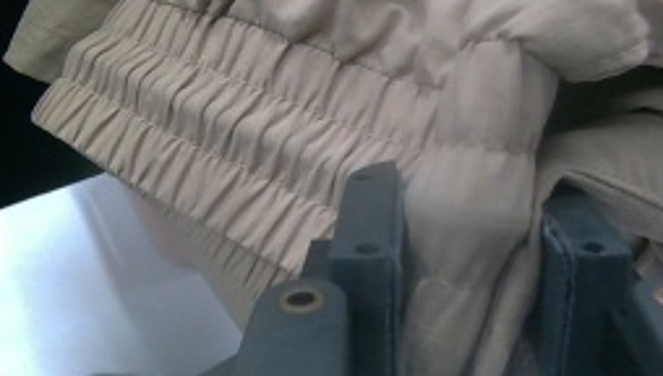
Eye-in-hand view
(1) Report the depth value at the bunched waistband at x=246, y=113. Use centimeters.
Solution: Approximately 16.1 cm
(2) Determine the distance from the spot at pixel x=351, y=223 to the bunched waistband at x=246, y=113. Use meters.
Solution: Approximately 0.085 m
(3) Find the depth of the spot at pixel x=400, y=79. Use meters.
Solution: Approximately 0.132 m
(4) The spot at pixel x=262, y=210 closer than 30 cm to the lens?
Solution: Yes
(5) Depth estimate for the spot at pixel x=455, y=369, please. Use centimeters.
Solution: Approximately 8.4 cm
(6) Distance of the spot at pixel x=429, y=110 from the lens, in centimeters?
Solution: Approximately 12.0 cm
